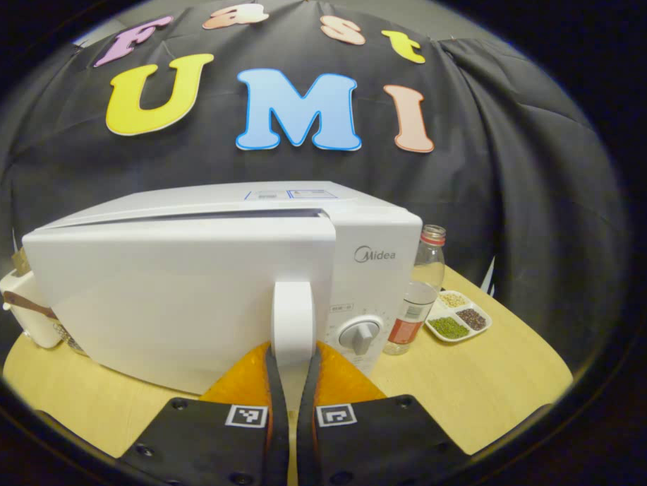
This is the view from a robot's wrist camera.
How far would I have to move to get from the door at <177, 298> to the small divided dish at <459, 319> in a straight line? Measure in cm.
About 49.4 centimeters.

What's the camera's distance to the bottle at <418, 298>? Measure in cm.
It's 27.5 centimeters away.

What's the z-distance of the door at <177, 298> from the camera? Measure in cm.
13.2 centimeters, roughly.

What's the range from the camera to the microwave at <205, 284>? Measure in cm.
Close to 13.2 centimeters.

Quick one: depth of point <293, 371>? Measure in cm.
Its depth is about 12.0 centimeters.

Please report the distance between the lens and the small divided dish at <459, 319>. Measure in cm.
The depth is 39.0 centimeters.

Estimate depth: the round dial at <359, 335>. Measure in cm.
The depth is 19.1 centimeters.

